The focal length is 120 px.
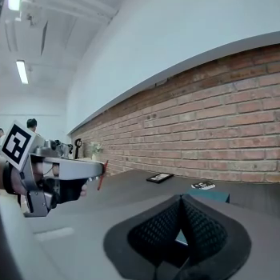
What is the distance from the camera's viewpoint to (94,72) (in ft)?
5.436

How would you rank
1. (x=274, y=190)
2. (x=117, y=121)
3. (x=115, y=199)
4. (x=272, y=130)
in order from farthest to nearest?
(x=117, y=121)
(x=115, y=199)
(x=272, y=130)
(x=274, y=190)

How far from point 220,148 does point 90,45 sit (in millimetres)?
2969

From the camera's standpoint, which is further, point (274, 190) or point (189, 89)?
point (189, 89)

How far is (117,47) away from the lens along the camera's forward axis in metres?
1.119

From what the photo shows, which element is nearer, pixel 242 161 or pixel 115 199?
pixel 242 161

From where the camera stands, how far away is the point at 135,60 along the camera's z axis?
0.849 metres

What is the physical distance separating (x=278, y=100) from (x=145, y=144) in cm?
92.4

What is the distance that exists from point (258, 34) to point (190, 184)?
30.81 inches

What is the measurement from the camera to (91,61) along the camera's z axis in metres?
1.866

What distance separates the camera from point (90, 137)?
2.369 m

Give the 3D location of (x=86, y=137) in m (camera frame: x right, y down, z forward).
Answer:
(-1.109, -0.053, 2.581)

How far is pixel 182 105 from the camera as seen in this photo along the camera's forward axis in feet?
2.259

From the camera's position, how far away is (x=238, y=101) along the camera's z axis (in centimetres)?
42.3

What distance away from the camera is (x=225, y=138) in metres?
0.492

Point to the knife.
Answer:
(101, 181)

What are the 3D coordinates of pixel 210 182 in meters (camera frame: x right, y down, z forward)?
(0.348, 0.229, 0.523)

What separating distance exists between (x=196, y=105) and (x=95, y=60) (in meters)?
1.776
